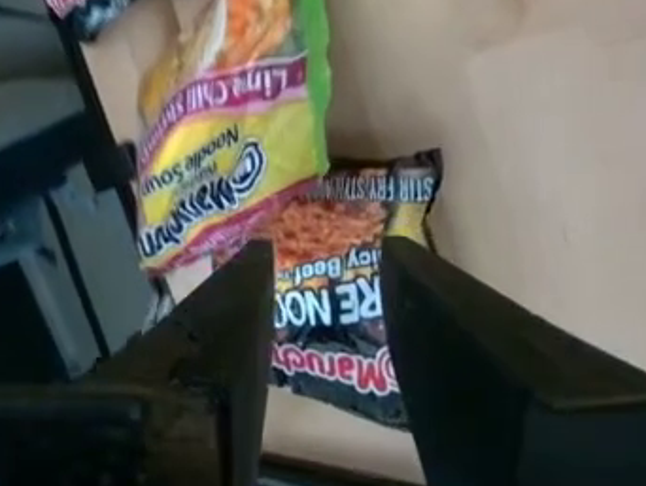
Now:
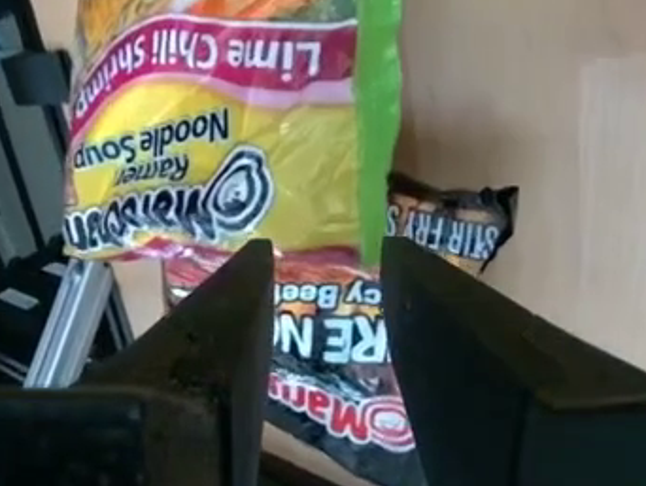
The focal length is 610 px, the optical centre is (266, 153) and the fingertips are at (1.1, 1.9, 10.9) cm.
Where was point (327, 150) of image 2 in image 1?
[295, 126]
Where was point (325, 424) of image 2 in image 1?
[353, 384]
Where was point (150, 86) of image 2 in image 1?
[187, 125]
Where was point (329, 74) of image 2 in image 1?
[292, 85]
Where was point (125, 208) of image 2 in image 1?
[179, 209]
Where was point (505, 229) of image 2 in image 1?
[437, 177]
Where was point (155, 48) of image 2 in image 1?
[189, 99]
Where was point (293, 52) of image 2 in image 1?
[271, 77]
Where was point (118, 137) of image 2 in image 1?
[170, 166]
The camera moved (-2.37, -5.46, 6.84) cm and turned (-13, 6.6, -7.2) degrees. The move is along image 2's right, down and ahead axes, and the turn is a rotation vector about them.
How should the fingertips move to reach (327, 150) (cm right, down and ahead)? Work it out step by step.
Same point in image 1: (295, 126)
Lens distortion: small
With the camera's turn undone = (295, 126) rotated by (13, -6.6, 7.2) degrees = (237, -17)
Shift in y = -17 - 150 = -167 px
Pixels from centre = -17 - 153 = -170 px
Depth = (focal length * move down - pixels from centre * move ahead) / shift = (610 * (-5.46) - (-170) * 6.84) / (-167) = (-3330.6 - (-1162.8)) / (-167) = -2167.8 / (-167) = 13.0 cm
Right of the camera = (x - centre x) * depth / focal length = (327 - 266) * 13.0 / 610 = 1.3 cm
Down from the camera = (y - centre y) * depth / focal length = (150 - 153) * 13.0 / 610 = -0.1 cm
Offset = (right, down, depth) - fingertips = (1.3, -0.1, 13.0) - (1.1, 1.9, 10.9) = (0.2, -2.0, 2.1) cm
Between the fingers? no
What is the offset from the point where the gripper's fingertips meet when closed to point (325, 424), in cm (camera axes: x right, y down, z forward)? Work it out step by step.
Same point in image 1: (353, 384)
Lens distortion: small
With the camera's turn undone = (353, 384) rotated by (13, -6.6, 7.2) degrees = (260, 239)
Shift in y = 239 - 424 = -185 px
Pixels from centre = 239 - 153 = 86 px
Depth = (focal length * move down - pixels from centre * move ahead) / shift = (610 * (-5.46) - 86 * 6.84) / (-185) = (-3330.6 - 588.24) / (-185) = -3918.84 / (-185) = 21.2 cm
Right of the camera = (x - centre x) * depth / focal length = (325 - 266) * 21.2 / 610 = 2.1 cm
Down from the camera = (y - centre y) * depth / focal length = (424 - 153) * 21.2 / 610 = 9.4 cm
Offset = (right, down, depth) - fingertips = (2.1, 9.4, 21.2) - (1.1, 1.9, 10.9) = (1.0, 7.5, 10.3) cm
Between the fingers? no
